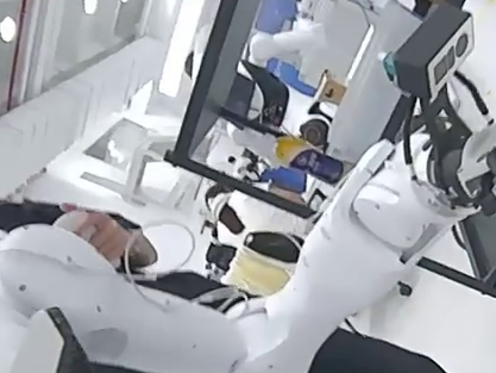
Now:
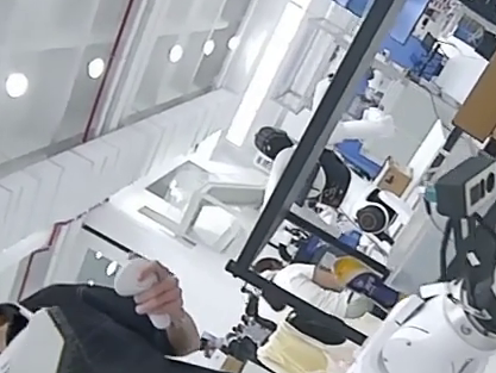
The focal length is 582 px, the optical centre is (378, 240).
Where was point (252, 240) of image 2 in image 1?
[188, 125]
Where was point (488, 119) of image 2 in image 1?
out of view
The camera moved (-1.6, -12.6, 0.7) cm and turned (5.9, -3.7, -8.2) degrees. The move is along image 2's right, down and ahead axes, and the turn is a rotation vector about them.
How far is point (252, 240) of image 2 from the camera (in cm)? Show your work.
Same point in image 1: (188, 125)
Lens distortion: small
Corrected for the turn = (188, 125) rotated by (-5.9, 3.7, 8.2) degrees = (245, 165)
Disparity in y = 165 − 240 = -75 px
Pixels from centre = 165 − 240 = -75 px
Depth = (focal length × move down − pixels from centre × move ahead) / disparity = (582 × (-12.6) − (-75) × 0.7) / (-75) = (-7333.2 − (-52.5)) / (-75) = -7280.7 / (-75) = 97.1 cm
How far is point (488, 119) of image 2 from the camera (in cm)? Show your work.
Same point in image 1: out of view, so can't triangulate
Depth ≈ 87.5 cm
